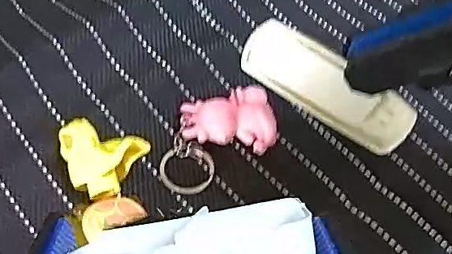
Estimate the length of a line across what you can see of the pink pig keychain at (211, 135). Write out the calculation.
Physical size ~ 6.1 cm
Edge pixels: (159, 168), (268, 100)
Size in the image = sqrt((268 - 159)**2 + (168 - 100)**2) = 128 px
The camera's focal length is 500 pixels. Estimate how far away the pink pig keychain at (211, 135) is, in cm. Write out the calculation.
Depth = focal length * physical size / size in the image = 500 * 6.1 / 128 = 23.8 cm
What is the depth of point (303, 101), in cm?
17.5
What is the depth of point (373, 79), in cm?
16.3
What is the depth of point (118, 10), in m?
0.269
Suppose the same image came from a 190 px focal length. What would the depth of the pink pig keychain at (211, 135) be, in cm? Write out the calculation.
Depth = focal length * physical size / size in the image = 190 * 6.1 / 128 = 9.1 cm
